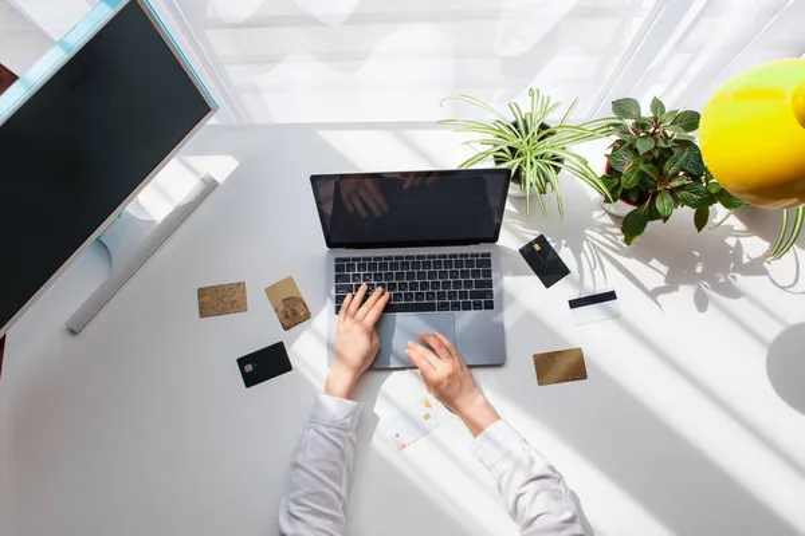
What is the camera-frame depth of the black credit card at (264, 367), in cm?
105.7
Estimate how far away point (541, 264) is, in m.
1.11
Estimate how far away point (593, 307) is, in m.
1.07
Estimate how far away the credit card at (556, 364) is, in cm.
103.5
